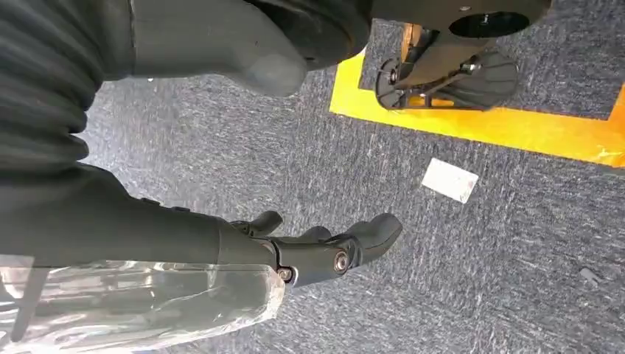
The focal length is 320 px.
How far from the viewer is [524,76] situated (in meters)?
0.491

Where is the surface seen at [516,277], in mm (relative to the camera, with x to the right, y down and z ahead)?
(334, 161, 519)

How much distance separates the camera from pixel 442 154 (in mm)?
569

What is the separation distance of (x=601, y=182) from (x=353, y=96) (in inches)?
16.84

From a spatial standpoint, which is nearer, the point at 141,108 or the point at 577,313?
the point at 577,313

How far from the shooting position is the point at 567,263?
1.574 feet

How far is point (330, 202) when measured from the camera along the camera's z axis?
0.714 meters

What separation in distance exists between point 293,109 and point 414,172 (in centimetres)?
32.0

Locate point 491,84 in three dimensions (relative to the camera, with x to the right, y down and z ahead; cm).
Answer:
(28.6, -15.2, 50.5)

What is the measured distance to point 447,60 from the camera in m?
0.317

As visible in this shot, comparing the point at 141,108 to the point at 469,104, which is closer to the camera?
the point at 469,104

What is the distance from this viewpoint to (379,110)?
63.4 centimetres

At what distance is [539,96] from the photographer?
482mm

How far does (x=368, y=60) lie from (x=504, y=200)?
35.9cm

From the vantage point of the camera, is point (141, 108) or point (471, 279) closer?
point (471, 279)

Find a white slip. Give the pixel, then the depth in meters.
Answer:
(451, 180), 0.564 meters

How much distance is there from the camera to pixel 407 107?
576 millimetres

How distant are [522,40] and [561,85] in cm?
9.0
